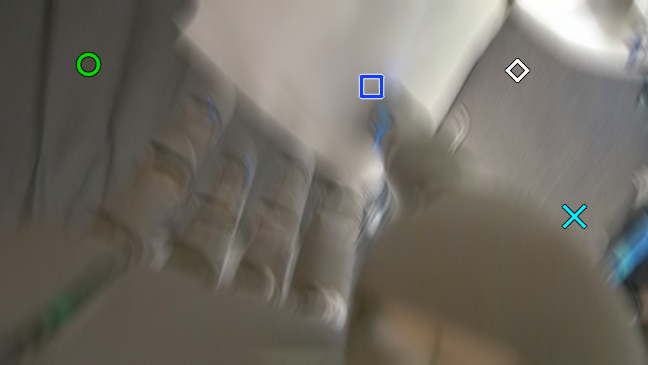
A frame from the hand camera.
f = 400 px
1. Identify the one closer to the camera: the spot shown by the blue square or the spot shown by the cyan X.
The spot shown by the blue square.
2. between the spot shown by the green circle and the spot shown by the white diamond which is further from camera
The spot shown by the white diamond.
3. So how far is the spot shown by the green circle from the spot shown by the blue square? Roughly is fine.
56cm.
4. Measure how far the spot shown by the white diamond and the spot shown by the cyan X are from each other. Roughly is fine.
63cm.
